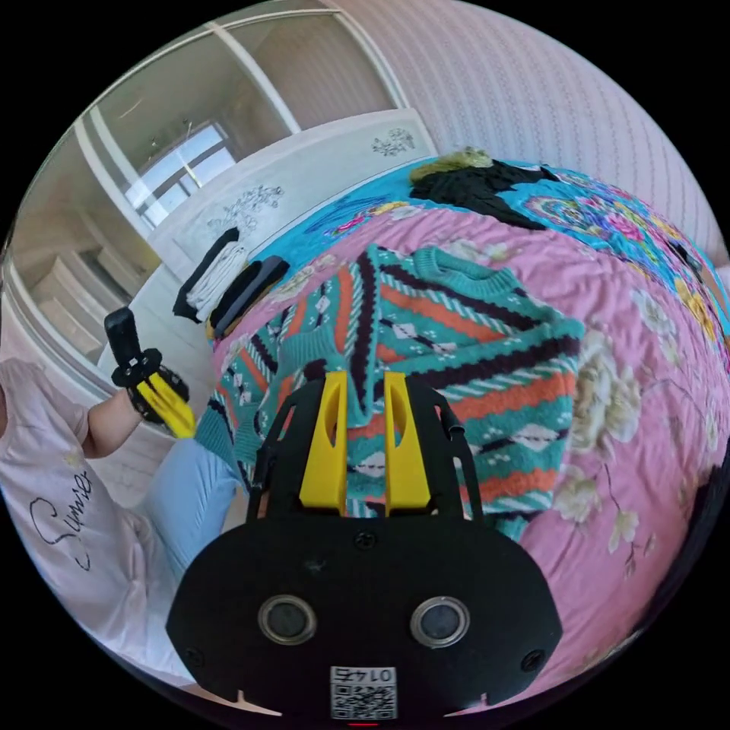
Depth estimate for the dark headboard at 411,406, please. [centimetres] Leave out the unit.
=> not in the image
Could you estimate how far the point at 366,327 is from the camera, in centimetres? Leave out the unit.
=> 32.5
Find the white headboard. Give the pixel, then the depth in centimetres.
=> 303,191, 84.8cm
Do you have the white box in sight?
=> no
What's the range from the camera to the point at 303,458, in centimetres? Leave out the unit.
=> 7.1
